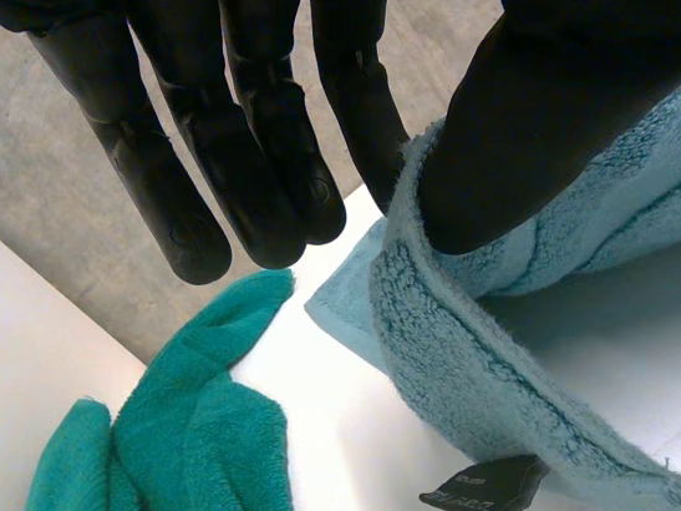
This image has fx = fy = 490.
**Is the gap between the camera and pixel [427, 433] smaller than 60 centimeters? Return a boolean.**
True

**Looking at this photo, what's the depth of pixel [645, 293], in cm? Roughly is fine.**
23

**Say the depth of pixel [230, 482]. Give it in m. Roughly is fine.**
0.28

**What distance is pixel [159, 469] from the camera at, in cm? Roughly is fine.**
34

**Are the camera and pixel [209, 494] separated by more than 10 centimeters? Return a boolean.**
True

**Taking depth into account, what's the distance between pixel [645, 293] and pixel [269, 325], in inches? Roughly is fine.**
13

